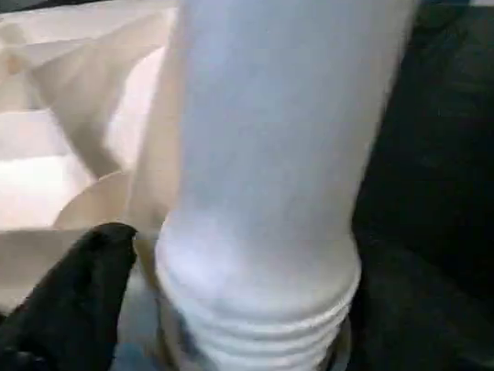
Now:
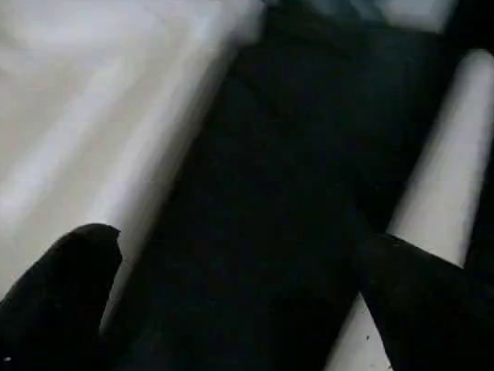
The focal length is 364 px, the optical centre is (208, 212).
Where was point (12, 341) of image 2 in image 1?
on the gripper
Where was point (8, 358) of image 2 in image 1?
on the gripper
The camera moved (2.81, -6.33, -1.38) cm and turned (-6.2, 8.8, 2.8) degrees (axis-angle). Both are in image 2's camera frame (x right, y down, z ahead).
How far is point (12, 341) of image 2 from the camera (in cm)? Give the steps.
Match in image 1: it moves with the camera, so can't triangulate
Depth ≈ 6.5 cm
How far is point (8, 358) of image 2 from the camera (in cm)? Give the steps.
Match in image 1: it moves with the camera, so can't triangulate
Depth ≈ 6.2 cm
